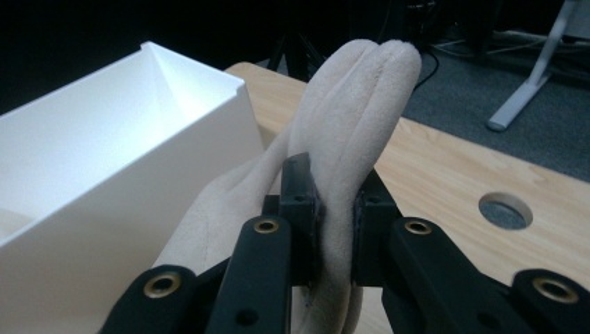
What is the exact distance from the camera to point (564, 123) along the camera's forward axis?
122.9cm

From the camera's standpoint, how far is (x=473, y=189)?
346mm

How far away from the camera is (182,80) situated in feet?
1.314

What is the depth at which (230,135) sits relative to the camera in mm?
307

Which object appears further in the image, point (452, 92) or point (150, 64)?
point (452, 92)

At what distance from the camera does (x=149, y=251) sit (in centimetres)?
29.5

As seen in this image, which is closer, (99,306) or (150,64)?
(99,306)

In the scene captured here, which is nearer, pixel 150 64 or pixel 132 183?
pixel 132 183

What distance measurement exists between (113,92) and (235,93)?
8.57 inches

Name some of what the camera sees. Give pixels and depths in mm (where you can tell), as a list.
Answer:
- white box (125,160)
- table (445,173): 369 mm
- glove (348,124): 87 mm

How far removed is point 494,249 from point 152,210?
0.330 m

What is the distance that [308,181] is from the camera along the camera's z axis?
9.0 centimetres

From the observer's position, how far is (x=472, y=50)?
5.525 feet

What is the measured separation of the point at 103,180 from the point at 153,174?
0.039 m

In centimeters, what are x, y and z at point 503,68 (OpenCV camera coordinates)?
(107.4, -50.4, 154.5)

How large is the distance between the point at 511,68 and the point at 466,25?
1.131 ft

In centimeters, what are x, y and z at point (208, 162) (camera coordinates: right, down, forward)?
(-8.6, -0.4, 30.0)

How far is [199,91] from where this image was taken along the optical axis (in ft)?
1.261
